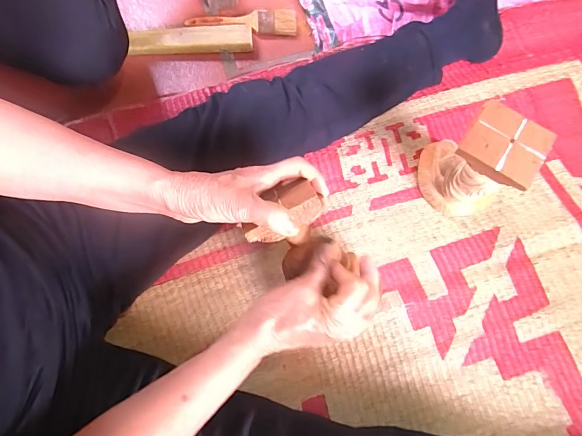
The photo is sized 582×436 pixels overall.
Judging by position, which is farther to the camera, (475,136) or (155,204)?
(475,136)

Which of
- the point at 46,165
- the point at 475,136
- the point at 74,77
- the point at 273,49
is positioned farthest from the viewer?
the point at 273,49

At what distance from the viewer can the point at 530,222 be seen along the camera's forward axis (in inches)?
20.61

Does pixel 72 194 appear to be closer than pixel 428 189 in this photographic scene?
Yes

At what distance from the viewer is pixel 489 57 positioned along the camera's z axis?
23.12 inches

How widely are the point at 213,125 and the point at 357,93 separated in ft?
0.656

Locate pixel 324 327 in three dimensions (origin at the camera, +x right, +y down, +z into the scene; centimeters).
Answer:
(2.9, 9.4, 32.0)

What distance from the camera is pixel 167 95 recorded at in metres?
0.576

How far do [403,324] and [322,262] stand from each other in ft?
0.680

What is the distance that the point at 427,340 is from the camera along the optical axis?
48.0 cm

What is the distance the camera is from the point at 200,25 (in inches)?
23.72

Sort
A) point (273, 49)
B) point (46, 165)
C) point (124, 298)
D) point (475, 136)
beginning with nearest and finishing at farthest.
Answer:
point (46, 165) < point (475, 136) < point (124, 298) < point (273, 49)

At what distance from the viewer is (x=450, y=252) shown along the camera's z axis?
1.682ft

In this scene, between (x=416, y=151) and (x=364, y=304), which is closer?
(x=364, y=304)

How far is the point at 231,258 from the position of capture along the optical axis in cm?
51.0

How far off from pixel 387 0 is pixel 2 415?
2.335ft

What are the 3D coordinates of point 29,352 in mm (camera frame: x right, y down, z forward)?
(-212, 110, 300)

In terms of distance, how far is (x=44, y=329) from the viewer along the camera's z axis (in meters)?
0.314

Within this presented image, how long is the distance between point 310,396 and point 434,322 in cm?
18.7

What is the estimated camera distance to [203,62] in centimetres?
59.6

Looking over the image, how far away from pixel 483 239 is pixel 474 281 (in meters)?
0.062

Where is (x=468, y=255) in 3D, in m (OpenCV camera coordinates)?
(0.245, 0.052, 0.512)

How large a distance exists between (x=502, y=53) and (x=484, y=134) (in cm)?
31.8
